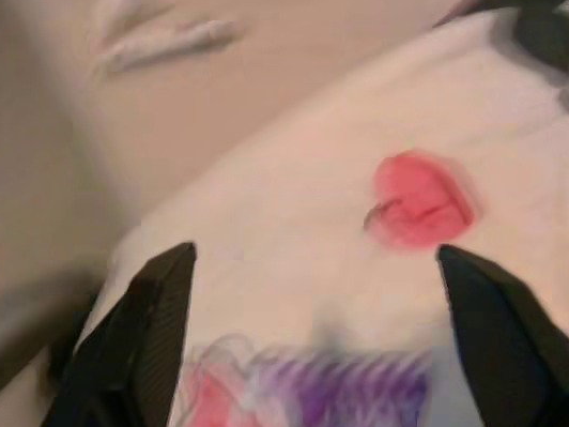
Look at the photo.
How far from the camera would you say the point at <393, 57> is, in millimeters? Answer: About 361 millimeters from the camera.
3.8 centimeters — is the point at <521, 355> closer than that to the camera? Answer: Nope
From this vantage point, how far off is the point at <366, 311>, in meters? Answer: 0.241 meters from the camera.
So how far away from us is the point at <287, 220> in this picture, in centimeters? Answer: That's 28.7 centimeters.
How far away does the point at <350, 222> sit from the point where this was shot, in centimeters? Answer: About 27.6 centimeters from the camera.
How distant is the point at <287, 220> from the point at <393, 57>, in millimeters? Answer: That's roughly 179 millimeters.
